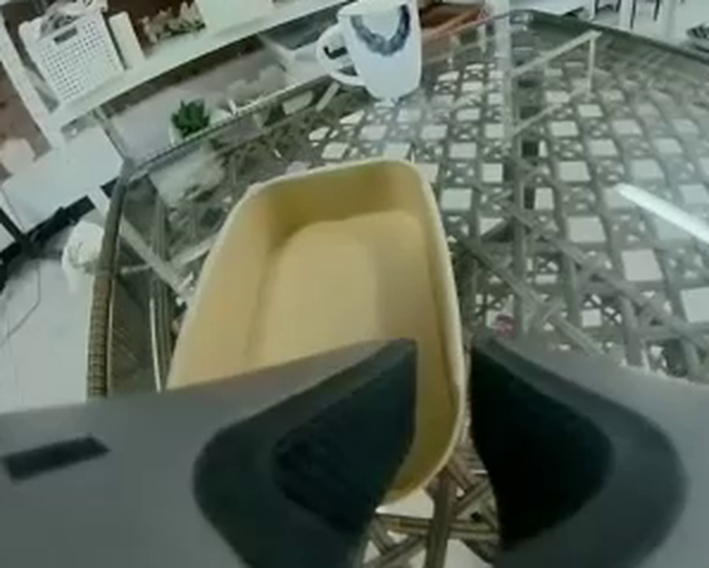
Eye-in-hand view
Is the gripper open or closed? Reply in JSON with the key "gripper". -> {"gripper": "open"}
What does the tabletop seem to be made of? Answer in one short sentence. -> The tabletop seems to be made of clear glass.
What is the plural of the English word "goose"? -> Geese
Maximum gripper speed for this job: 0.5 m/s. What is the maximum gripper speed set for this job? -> 0.5 m/s
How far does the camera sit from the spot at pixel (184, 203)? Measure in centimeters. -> approximately 34.2 centimetres
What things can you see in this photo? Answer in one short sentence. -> I can see a gripper, a tan tray, a white mug with a dark design, a glass-topped table, a white basket and a small green plant.
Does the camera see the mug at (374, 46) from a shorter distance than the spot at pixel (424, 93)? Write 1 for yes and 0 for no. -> 1
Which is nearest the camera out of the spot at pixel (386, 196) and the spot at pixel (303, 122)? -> the spot at pixel (386, 196)
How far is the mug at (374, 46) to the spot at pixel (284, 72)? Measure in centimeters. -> approximately 136.7 centimetres
